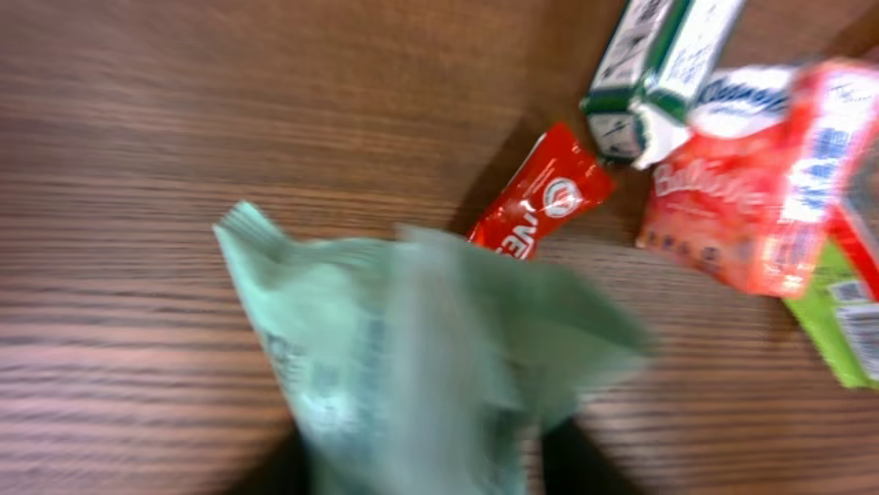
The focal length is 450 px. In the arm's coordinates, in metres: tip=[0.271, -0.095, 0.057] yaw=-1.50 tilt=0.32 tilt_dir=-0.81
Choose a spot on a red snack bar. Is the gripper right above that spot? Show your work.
Red snack bar: at (559, 184)
Where the gripper would land: (387, 290)
Error right in the image ≈ 0.057 m
Error up in the image ≈ 0.040 m
Image right, in the arm's axes = (cos(yaw), sin(yaw)) = (cos(-1.50), sin(-1.50)) = (0.071, -0.997)
Image up, in the arm's axes = (-sin(yaw), cos(yaw)) = (0.997, 0.071)
Move = error right * image right + error up * image up = 0.057 * (0.071, -0.997) + 0.040 * (0.997, 0.071) = (0.044, -0.054) m
New position = tip + move = (0.271, -0.095) + (0.044, -0.054) = (0.315, -0.149) m
Length of the move = sqrt(0.044^2 + (-0.054)^2) = 0.070 m
Lined up (within 0.02 m)? 0.070 >= 0.02, so no
